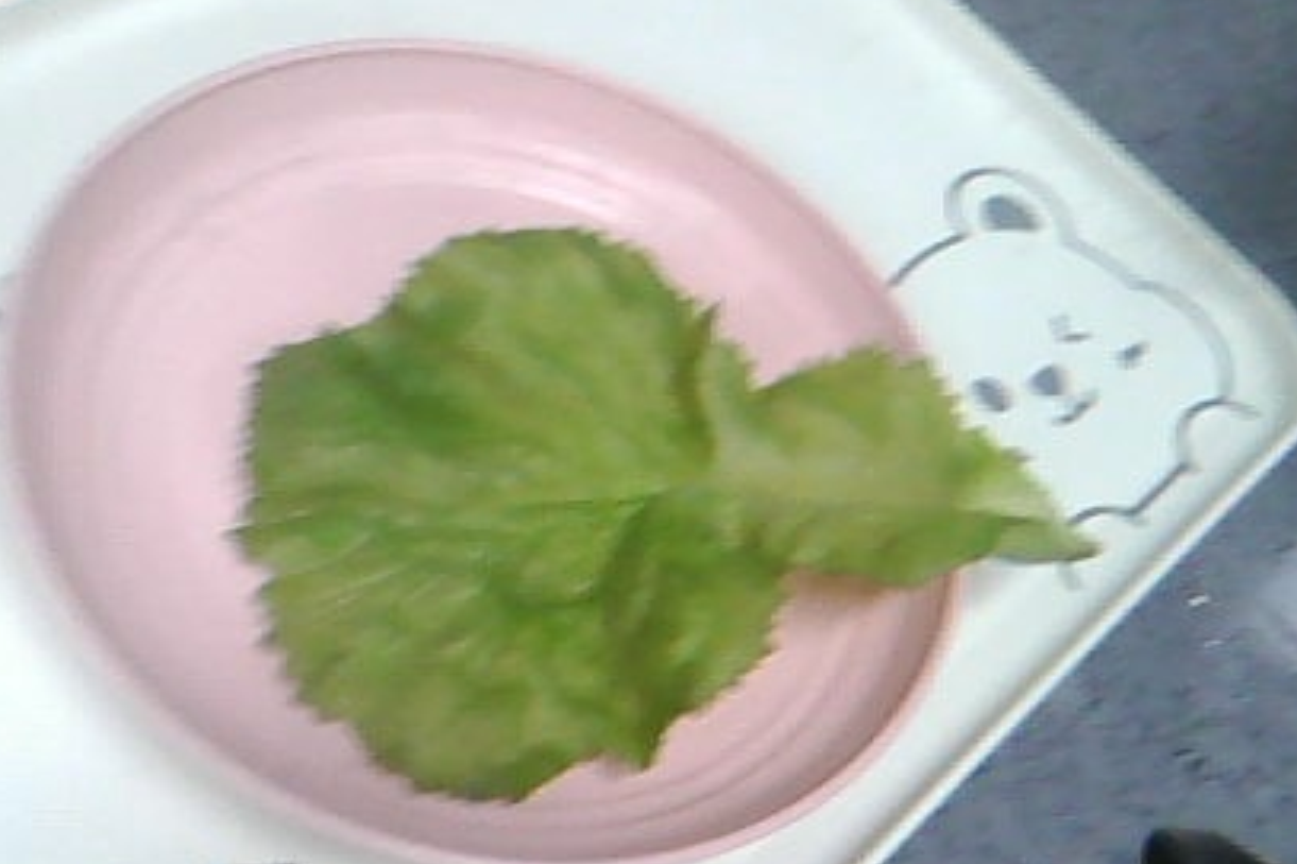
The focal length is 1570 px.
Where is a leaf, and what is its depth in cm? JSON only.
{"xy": [527, 498], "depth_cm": 32.1}
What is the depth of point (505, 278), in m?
0.32
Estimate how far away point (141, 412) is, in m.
0.33
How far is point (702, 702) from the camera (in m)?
0.30
